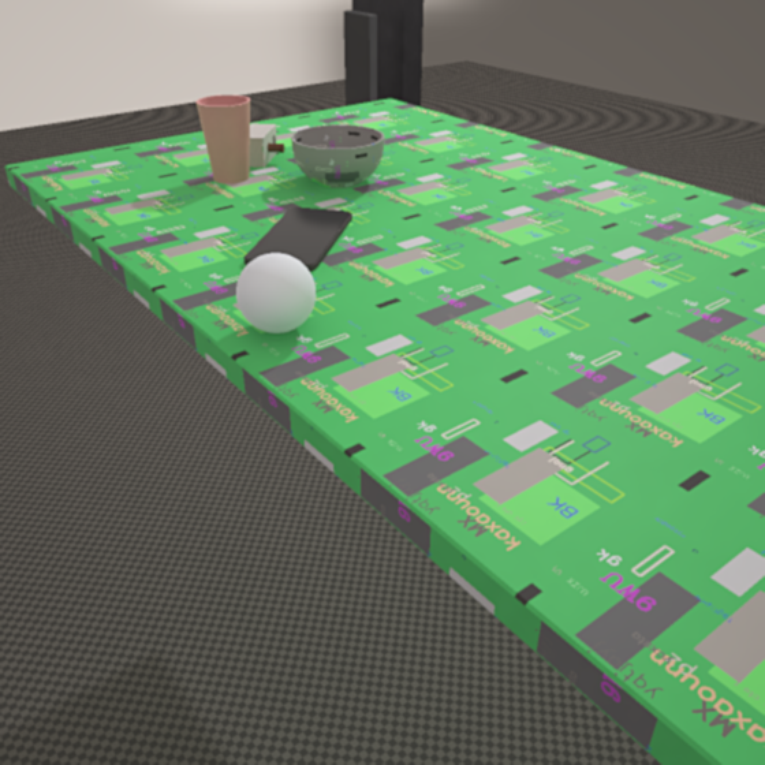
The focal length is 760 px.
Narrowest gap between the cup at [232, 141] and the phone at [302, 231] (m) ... 0.139
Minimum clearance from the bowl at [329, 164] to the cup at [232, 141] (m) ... 0.055
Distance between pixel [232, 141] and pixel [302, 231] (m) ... 0.216
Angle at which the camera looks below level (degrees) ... 33
